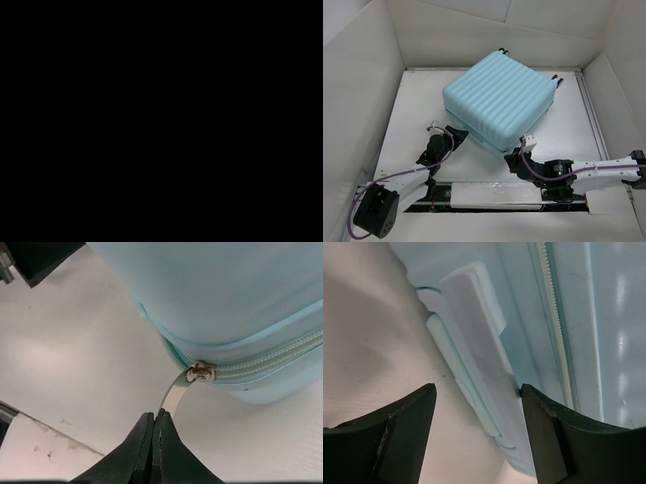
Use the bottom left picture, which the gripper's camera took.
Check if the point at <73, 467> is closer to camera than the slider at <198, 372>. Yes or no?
no
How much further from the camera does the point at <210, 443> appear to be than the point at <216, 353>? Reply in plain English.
14.4 cm behind.
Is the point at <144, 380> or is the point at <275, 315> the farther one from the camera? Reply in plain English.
I think the point at <144, 380>.
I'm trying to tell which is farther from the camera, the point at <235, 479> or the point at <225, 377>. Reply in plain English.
The point at <235, 479>, by depth.
